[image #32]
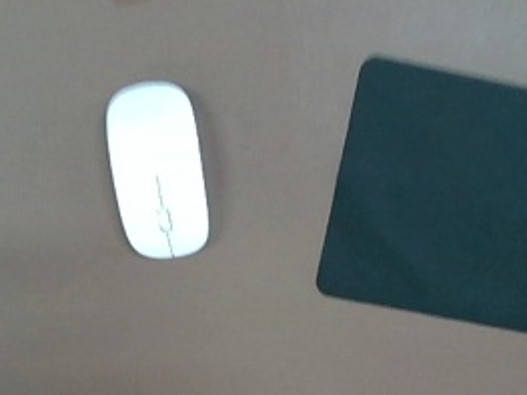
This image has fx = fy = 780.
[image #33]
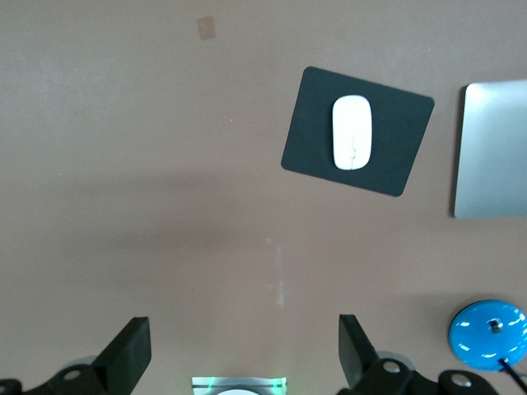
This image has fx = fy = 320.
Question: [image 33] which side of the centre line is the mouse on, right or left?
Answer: right

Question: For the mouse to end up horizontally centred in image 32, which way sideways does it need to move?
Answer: right

